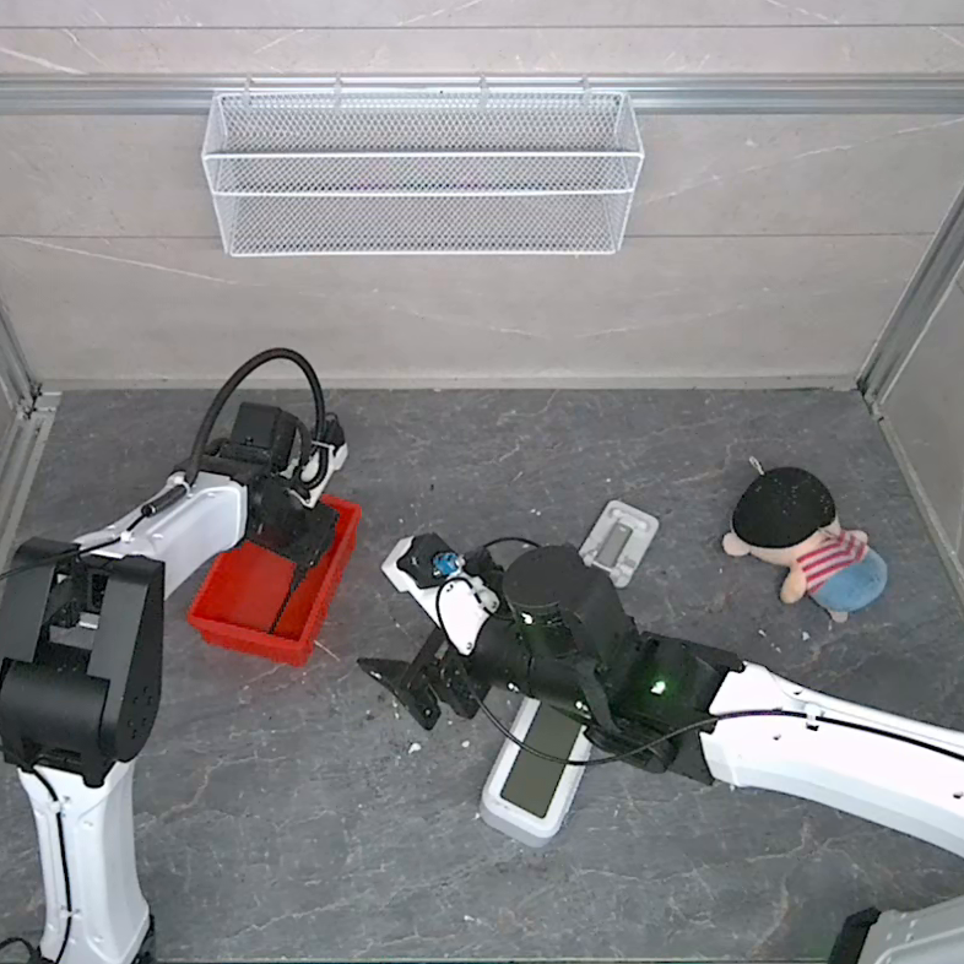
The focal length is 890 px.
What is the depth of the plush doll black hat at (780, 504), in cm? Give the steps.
True size ≈ 11.0 cm
Opposite edges: (732, 520), (829, 488)
Apparent size = sqrt((829 - 732)^2 + (520 - 488)^2) = 102 px
Distance from the camera = focal length * true size / apparent size = 890 * 11.0 / 102 = 96.0 cm
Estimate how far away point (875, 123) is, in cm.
98.7
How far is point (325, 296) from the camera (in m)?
1.17
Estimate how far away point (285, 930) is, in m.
0.80
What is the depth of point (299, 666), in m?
0.96
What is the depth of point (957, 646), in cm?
99.0
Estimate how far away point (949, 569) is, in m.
1.11
